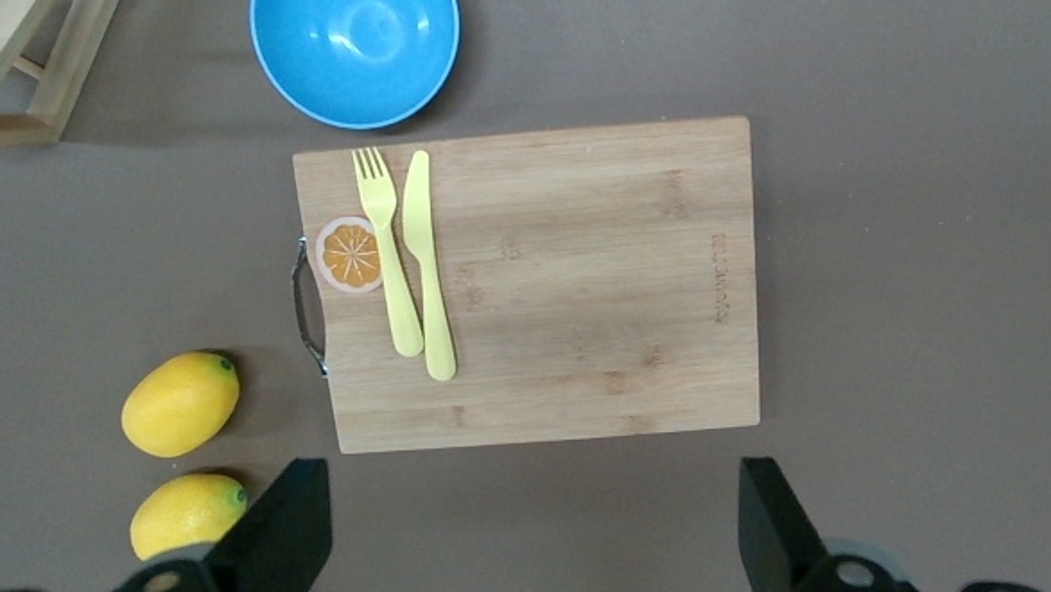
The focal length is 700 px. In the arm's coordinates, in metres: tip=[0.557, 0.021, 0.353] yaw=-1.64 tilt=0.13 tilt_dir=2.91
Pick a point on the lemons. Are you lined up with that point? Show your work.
Lemons: at (182, 400)
Going straight down, the gripper lands at: (575, 194)
Error right in the image ~ -0.283 m
Error up in the image ~ -0.137 m
Image right, in the arm's axes = (cos(yaw), sin(yaw)) = (cos(-1.64), sin(-1.64)) = (-0.069, -0.998)
Image up, in the arm's axes = (-sin(yaw), cos(yaw)) = (0.998, -0.069)
Move = error right * image right + error up * image up = -0.283 * (-0.069, -0.998) + (-0.137) * (0.998, -0.069) = (-0.117, 0.292) m
Goal = tip + move = (0.557, 0.021) + (-0.117, 0.292) = (0.440, 0.313) m
Distance to move = sqrt((-0.117)**2 + 0.292**2) = 0.315 m
Lined up (within 0.02 m)? 0.315 >= 0.02, so no
